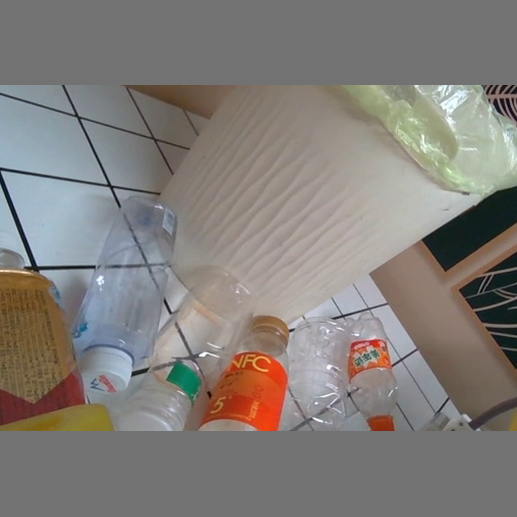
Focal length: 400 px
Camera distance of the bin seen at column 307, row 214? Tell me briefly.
Maybe 0.333 m.

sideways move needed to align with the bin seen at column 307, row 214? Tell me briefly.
0.001 m to the left, approximately.

